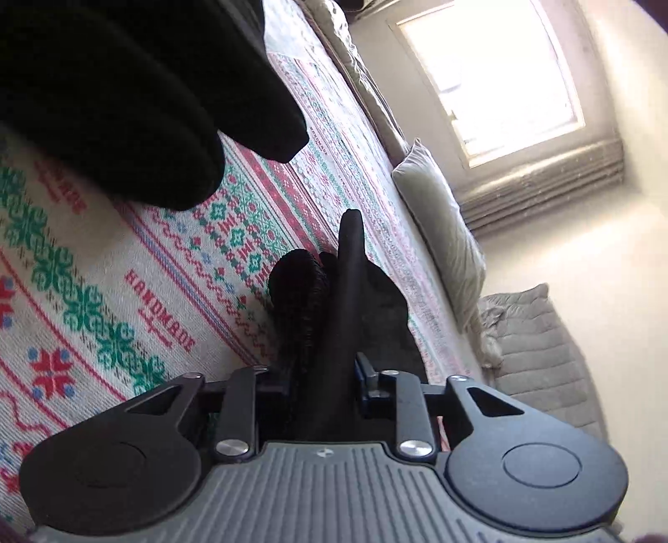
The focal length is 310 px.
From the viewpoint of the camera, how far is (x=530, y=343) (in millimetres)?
1425

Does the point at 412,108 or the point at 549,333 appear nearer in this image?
the point at 549,333

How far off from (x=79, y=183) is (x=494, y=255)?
2.57 meters

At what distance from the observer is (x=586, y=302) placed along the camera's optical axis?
145.4 centimetres

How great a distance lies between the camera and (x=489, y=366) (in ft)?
4.45

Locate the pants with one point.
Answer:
(330, 301)

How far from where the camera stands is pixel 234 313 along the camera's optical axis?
139 mm

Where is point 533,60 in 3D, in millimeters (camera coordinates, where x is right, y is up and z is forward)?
(1690, 1821, 1597)

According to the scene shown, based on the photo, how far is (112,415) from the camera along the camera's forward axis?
0.06 m

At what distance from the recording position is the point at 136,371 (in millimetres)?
88

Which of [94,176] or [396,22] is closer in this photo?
[94,176]

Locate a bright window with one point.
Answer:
[493, 79]

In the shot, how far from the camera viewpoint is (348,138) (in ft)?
1.68

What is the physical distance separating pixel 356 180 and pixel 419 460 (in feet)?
1.41

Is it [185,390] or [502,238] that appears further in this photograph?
[502,238]

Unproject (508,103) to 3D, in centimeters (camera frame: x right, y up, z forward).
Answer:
(149.3, 147.7, 190.4)

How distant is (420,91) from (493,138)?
29.76 inches

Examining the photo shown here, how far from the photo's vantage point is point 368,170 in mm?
554

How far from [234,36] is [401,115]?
2.38 m

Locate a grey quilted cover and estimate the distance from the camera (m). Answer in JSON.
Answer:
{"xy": [539, 355], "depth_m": 1.350}
